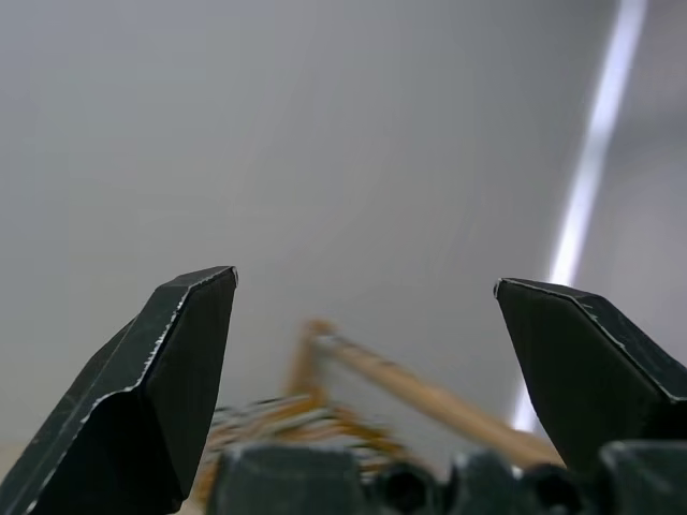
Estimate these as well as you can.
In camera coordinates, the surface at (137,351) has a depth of 6.3 centimetres.
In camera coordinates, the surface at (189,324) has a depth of 7.2 centimetres.
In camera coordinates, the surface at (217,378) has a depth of 8.9 centimetres.
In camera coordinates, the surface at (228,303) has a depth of 10.0 centimetres.
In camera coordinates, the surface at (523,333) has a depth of 9.4 centimetres.
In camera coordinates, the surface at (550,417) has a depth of 8.2 centimetres.
